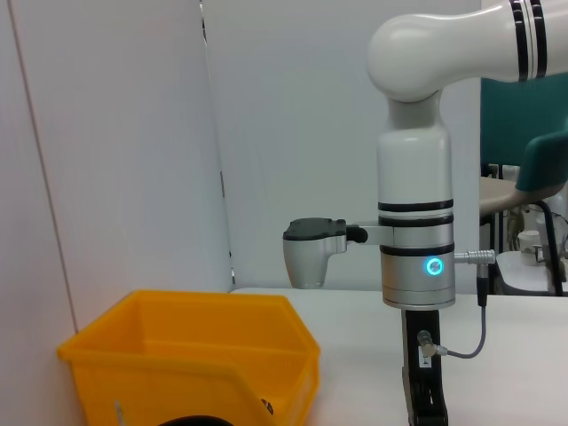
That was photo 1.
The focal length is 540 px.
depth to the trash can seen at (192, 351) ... 0.610 m.
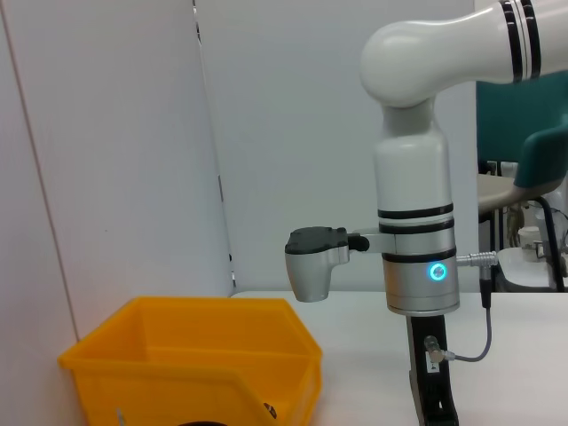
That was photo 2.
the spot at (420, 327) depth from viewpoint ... 0.462 m.
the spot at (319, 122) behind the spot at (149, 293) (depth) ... 0.148 m.
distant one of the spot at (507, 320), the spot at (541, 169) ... The spot at (541, 169).
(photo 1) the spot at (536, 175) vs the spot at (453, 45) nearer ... The spot at (453, 45).
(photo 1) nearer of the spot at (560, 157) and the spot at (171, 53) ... The spot at (171, 53).
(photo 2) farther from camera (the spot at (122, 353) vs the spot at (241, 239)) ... The spot at (241, 239).
